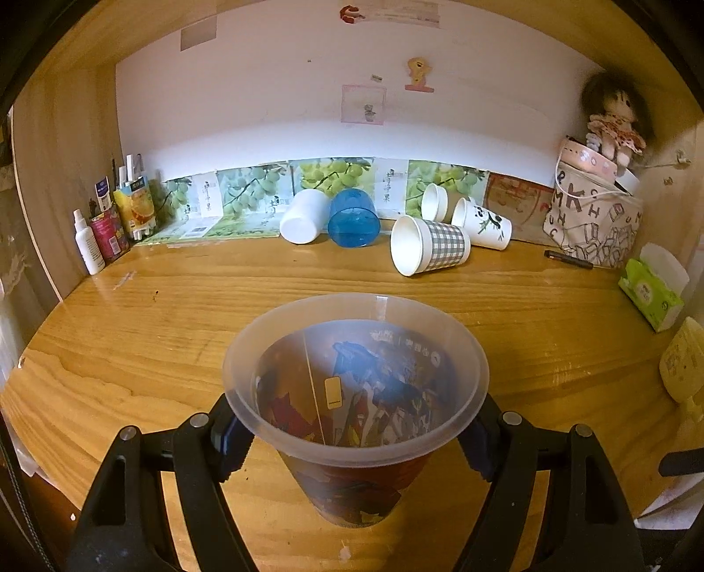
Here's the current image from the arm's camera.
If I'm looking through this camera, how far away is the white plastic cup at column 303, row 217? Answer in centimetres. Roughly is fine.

~36cm

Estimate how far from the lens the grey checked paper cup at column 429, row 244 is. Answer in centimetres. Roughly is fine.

~29cm

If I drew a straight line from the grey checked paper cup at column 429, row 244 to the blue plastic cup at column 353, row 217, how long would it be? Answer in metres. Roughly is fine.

~0.12m

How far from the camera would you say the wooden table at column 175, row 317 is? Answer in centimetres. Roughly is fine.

~26cm

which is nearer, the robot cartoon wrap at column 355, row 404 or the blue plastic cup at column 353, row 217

the robot cartoon wrap

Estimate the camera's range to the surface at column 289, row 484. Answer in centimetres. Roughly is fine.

~14cm

